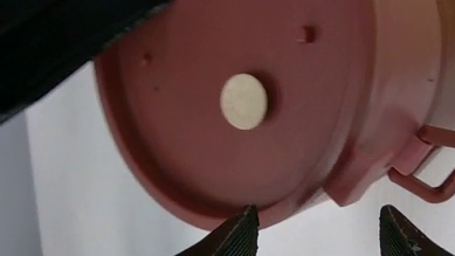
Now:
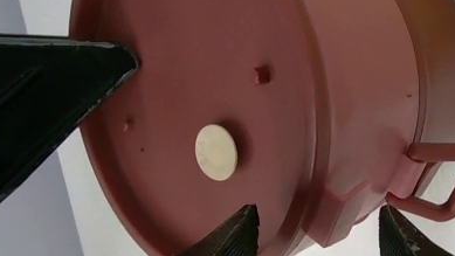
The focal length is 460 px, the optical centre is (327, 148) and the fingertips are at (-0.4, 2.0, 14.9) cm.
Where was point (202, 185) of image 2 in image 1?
[223, 132]
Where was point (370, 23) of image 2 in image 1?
[412, 5]
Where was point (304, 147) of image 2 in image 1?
[339, 111]
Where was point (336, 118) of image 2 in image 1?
[376, 90]
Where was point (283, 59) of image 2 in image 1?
[333, 22]
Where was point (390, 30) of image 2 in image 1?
[426, 16]
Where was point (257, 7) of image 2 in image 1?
out of view
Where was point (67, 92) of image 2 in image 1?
[97, 18]
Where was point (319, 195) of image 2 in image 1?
[347, 157]
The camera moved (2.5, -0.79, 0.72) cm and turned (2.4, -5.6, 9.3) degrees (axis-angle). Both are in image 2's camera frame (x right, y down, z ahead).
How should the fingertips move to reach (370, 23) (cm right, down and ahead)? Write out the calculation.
Match in image 1: (412, 5)
Lens distortion: small
Corrected for the turn = (412, 5) rotated by (-2.4, 5.6, -9.3) degrees = (435, 8)
Disparity in x = 435 - 370 = 65 px
Pixels from centre = 435 - 327 = 108 px
Depth = (focal length * move right - pixels from centre * move ahead) / disparity = (460 * 2.5 - 108 * 0.72) / 65 = (1150 - 77.76) / 65 = 1072.24 / 65 = 16.5 cm
Right of the camera = (x - centre x) * depth / focal length = (370 - 327) * 16.5 / 460 = 1.5 cm
Down from the camera = (y - centre y) * depth / focal length = (23 - 148) * 16.5 / 460 = -4.5 cm
From the fingertips = (right, down, depth) - fingertips = (1.5, -4.5, 16.5) - (-0.4, 2.0, 14.9) = (1.9, -6.5, 1.6) cm
Would closing now pinch that exact spot? no
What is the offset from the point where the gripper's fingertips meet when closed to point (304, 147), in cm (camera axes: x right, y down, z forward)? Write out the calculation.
Match in image 1: (339, 111)
Lens distortion: small
Corrected for the turn = (339, 111) rotated by (-2.4, 5.6, -9.3) degrees = (379, 125)
Disparity in x = 379 - 304 = 75 px
Pixels from centre = 379 - 327 = 52 px
Depth = (focal length * move right - pixels from centre * move ahead) / disparity = (460 * 2.5 - 52 * 0.72) / 75 = (1150 - 37.44) / 75 = 1112.56 / 75 = 14.8 cm
Right of the camera = (x - centre x) * depth / focal length = (304 - 327) * 14.8 / 460 = -0.7 cm
Down from the camera = (y - centre y) * depth / focal length = (147 - 148) * 14.8 / 460 = 0.0 cm
From the fingertips = (right, down, depth) - fingertips = (-0.7, 0.0, 14.8) - (-0.4, 2.0, 14.9) = (-0.3, -2.0, -0.1) cm
Would closing now pinch that exact spot? no
